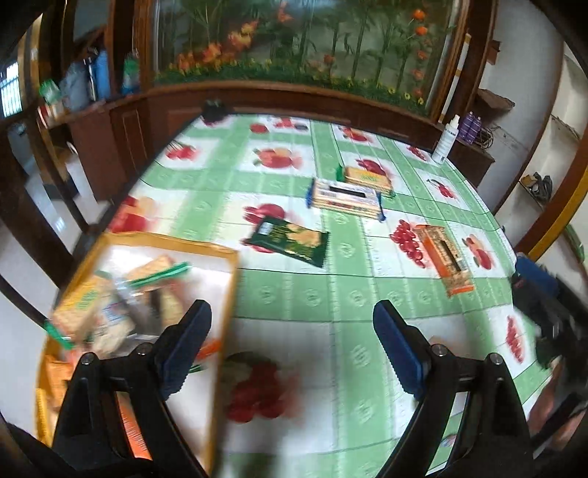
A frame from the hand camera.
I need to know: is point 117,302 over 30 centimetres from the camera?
No.
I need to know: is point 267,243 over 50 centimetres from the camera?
No.
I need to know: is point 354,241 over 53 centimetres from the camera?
No.
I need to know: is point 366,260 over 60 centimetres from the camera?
No.
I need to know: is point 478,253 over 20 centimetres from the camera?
Yes.
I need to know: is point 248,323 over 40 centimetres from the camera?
No.
